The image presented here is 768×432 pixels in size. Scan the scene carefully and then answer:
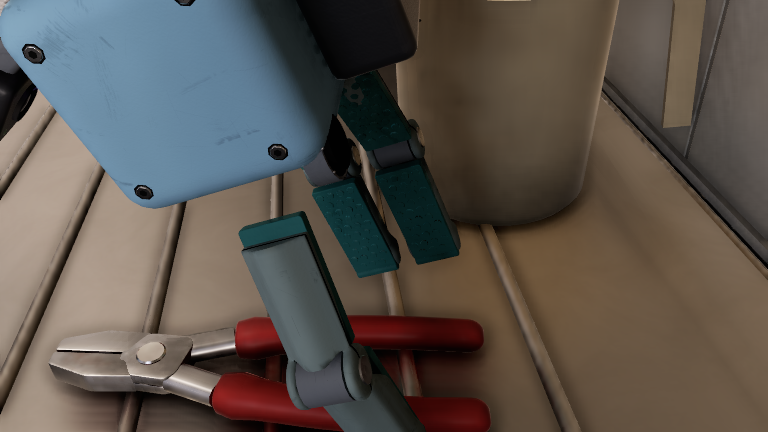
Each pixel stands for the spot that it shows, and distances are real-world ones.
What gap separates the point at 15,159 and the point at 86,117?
332mm

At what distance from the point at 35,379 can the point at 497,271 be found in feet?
0.682

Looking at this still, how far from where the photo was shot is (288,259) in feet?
0.524

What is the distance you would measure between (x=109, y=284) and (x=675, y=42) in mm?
304

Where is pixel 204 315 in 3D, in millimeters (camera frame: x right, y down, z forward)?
(-82, 45, 302)

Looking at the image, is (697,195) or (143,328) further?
(697,195)

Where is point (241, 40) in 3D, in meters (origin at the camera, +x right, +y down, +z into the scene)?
(-0.026, -0.033, 0.123)

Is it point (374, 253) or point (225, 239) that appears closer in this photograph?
point (374, 253)

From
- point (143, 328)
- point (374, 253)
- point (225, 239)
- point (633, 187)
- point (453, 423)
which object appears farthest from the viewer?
point (633, 187)

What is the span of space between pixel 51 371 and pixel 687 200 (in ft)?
1.059

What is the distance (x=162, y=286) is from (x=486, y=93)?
6.95 inches

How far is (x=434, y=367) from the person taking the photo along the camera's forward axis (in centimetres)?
27.2

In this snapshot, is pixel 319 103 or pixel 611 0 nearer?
pixel 319 103

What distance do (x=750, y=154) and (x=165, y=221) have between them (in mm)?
306

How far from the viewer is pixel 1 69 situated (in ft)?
0.560

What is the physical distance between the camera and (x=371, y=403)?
0.181 m

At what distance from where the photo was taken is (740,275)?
30.7cm

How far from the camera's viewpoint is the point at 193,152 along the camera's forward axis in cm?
14.0

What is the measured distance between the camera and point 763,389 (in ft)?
0.833

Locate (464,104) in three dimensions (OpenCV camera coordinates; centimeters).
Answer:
(3.7, -5.2, 30.7)

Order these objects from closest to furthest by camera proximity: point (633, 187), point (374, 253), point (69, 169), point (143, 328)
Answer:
point (374, 253)
point (143, 328)
point (633, 187)
point (69, 169)

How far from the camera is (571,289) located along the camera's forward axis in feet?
1.008

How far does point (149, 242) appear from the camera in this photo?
34.8cm
